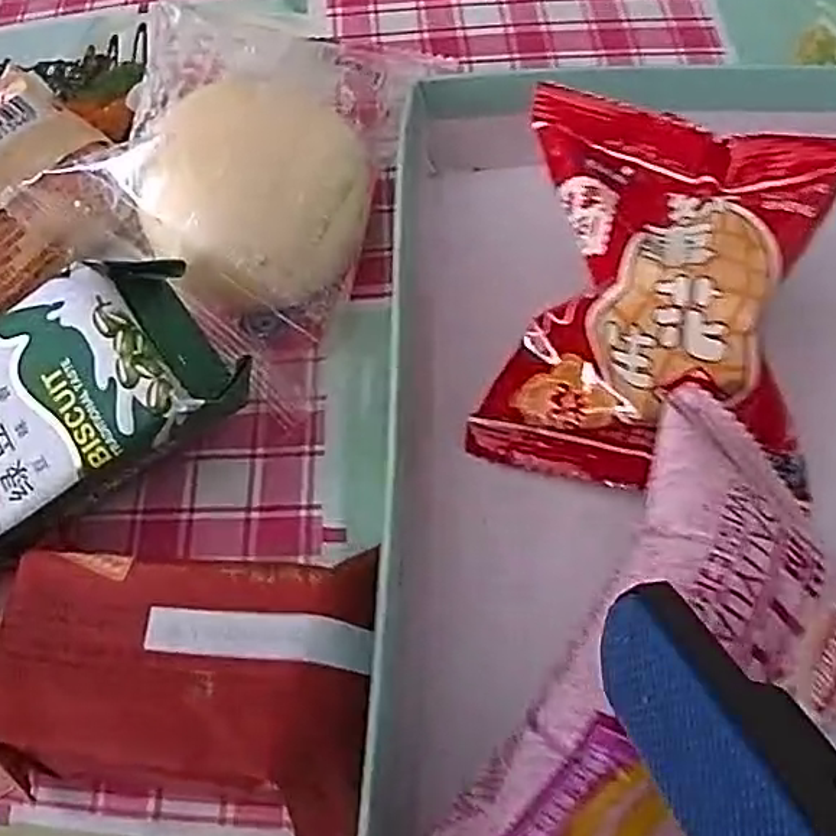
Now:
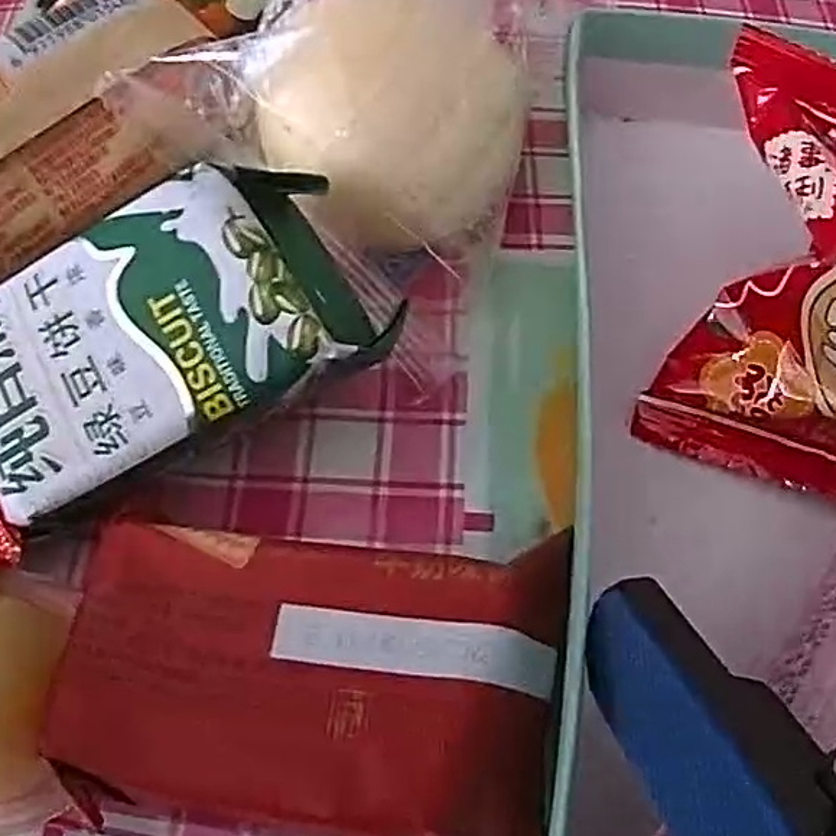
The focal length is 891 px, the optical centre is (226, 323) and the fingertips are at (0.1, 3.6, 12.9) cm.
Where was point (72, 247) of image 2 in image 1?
out of view
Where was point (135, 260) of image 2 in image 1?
[29, 345]
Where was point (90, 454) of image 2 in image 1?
[6, 501]
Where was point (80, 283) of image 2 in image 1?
out of view
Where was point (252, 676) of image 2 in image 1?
[129, 666]
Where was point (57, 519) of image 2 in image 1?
out of view
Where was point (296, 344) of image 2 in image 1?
[154, 402]
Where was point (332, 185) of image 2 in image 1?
[190, 267]
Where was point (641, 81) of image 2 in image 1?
[485, 134]
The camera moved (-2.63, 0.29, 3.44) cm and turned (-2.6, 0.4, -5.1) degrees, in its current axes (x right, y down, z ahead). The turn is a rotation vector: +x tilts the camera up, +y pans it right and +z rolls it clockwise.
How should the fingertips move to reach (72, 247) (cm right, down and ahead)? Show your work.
In image 1: out of view, so can't triangulate
Estimated depth: about 14.8 cm
Right of the camera = (x - centre x) * depth / focal length = (72 - 226) * 14.8 / 891 = -2.6 cm
Down from the camera = (y - centre y) * depth / focal length = (247 - 323) * 14.8 / 891 = -1.3 cm
From the fingertips = (right, down, depth) - fingertips = (-2.6, -1.3, 14.8) - (0.1, 3.6, 12.9) = (-2.7, -4.9, 1.9) cm
If I closed now, would that point be between the fingertips? no
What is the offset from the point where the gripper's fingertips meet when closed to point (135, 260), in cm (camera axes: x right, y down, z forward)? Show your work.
In image 1: (29, 345)
Lens distortion: small
Corrected for the turn = (29, 345) rotated by (2.6, -0.4, 5.1) degrees = (23, 287)
Shift in x = 23 - 135 = -112 px
Pixels from centre = 23 - 226 = -203 px
Depth = (focal length * move right - pixels from centre * move ahead) / shift = (891 * (-2.63) - (-203) * 3.44) / (-112) = (-2343.33 - (-698.32)) / (-112) = -1645.01 / (-112) = 14.7 cm
Right of the camera = (x - centre x) * depth / focal length = (135 - 226) * 14.7 / 891 = -1.5 cm
Down from the camera = (y - centre y) * depth / focal length = (260 - 323) * 14.7 / 891 = -1.0 cm
From the fingertips = (right, down, depth) - fingertips = (-1.5, -1.0, 14.7) - (0.1, 3.6, 12.9) = (-1.6, -4.6, 1.8) cm
If I closed now, would that point be between the fingertips? no
